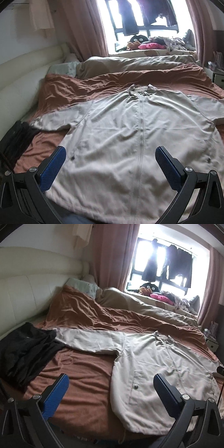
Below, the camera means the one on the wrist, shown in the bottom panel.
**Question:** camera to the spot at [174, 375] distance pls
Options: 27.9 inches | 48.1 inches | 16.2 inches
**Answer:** 16.2 inches

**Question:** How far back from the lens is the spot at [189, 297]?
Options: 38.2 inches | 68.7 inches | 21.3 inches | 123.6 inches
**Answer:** 68.7 inches

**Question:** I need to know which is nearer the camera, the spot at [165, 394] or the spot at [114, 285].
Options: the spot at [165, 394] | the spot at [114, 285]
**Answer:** the spot at [165, 394]

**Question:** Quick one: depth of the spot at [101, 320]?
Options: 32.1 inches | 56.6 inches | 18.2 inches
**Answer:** 32.1 inches

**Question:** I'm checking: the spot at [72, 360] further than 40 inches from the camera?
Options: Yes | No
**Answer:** No

